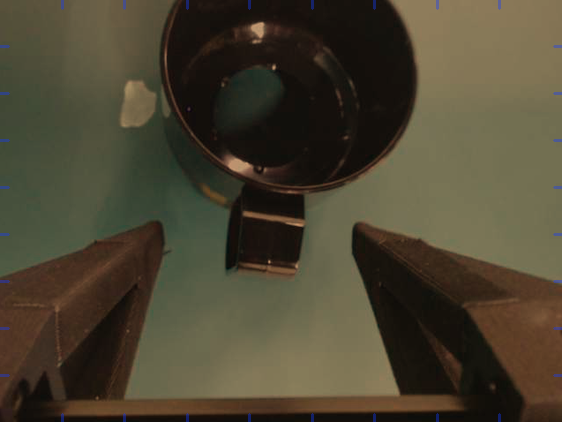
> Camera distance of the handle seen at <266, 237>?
15 centimetres
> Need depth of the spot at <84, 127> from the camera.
20 centimetres
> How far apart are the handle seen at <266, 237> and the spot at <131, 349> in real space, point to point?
4 centimetres
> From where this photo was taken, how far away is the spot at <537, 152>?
23 centimetres
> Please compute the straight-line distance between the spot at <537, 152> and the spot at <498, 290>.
17 centimetres
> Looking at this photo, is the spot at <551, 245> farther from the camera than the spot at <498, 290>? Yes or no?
Yes
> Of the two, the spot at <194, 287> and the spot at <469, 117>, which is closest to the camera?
The spot at <194, 287>
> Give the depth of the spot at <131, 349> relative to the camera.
13 centimetres
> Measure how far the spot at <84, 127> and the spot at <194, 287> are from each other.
7 centimetres
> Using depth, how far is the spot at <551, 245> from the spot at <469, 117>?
6 centimetres
